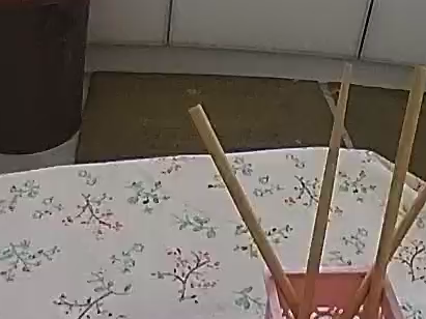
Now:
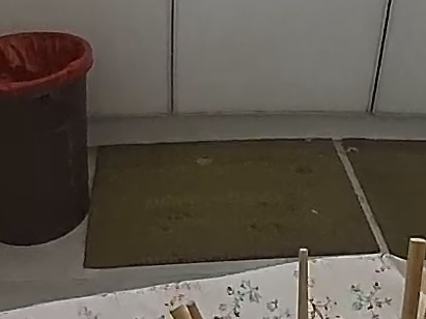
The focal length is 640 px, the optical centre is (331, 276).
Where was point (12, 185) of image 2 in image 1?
[11, 92]
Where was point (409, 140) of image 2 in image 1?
[394, 88]
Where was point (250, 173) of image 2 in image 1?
[238, 104]
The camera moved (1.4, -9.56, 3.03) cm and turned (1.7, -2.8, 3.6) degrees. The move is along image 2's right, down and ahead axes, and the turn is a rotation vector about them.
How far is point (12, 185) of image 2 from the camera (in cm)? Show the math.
Same point in image 1: (11, 92)
Lens distortion: too large to triangulate
Depth: about 91.9 cm
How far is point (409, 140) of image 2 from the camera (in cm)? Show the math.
Same point in image 1: (394, 88)
Lens distortion: too large to triangulate
Depth: about 138.9 cm
